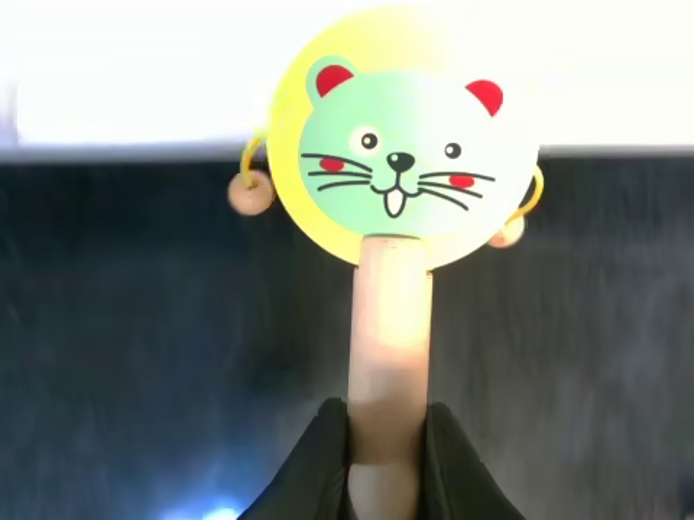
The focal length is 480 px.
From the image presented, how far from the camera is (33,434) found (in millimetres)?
214

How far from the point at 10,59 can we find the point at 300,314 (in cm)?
14.4

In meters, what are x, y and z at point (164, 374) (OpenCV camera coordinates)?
(-0.083, 0.053, 0.224)

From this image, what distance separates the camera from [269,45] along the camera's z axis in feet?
0.562

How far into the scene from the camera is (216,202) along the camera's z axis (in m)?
0.237

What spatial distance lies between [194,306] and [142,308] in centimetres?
2.4

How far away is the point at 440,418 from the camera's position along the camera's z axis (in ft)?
0.292

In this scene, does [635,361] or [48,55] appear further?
[635,361]

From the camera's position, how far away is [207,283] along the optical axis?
0.233 m

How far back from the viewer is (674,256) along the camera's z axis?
0.272m

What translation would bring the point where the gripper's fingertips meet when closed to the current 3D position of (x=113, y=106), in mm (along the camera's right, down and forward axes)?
(-83, -81, 60)

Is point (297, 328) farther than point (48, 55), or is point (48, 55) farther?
point (297, 328)

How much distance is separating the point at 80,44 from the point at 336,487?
0.531 ft

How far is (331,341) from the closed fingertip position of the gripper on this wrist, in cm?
13.6

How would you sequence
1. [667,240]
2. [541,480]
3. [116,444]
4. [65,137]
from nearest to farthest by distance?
[65,137] → [116,444] → [541,480] → [667,240]

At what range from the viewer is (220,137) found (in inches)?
6.41

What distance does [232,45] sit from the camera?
16.9 cm

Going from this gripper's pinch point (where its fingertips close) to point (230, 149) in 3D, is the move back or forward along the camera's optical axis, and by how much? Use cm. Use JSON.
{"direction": "forward", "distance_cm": 6.7}

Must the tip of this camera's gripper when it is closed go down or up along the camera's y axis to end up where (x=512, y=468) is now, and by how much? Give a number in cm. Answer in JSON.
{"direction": "down", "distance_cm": 7.7}

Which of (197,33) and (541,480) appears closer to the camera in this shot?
(197,33)

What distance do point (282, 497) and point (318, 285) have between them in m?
0.172

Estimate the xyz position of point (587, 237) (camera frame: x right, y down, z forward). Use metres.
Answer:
(0.143, -0.013, 0.270)

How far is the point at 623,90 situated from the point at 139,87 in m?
0.189

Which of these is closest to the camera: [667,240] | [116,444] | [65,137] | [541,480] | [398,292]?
[398,292]

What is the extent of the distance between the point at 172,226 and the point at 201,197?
0.019m

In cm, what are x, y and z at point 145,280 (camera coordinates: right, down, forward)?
(-9.5, 1.0, 23.2)

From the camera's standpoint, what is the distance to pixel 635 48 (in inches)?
7.78
